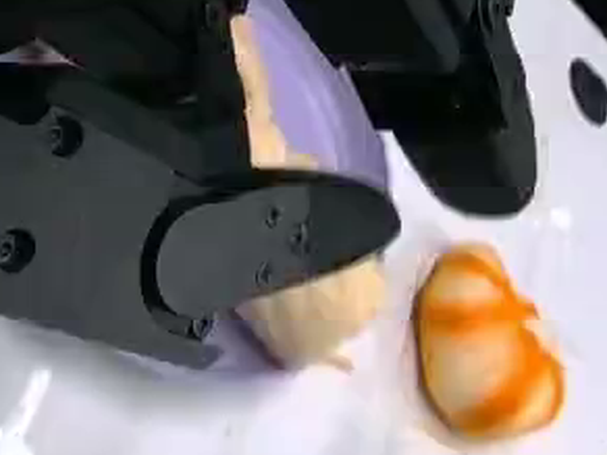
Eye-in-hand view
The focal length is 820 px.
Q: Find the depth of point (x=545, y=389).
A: around 0.423 m
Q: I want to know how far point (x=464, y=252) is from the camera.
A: around 0.451 m
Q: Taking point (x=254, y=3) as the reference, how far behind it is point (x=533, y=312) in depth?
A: around 0.087 m
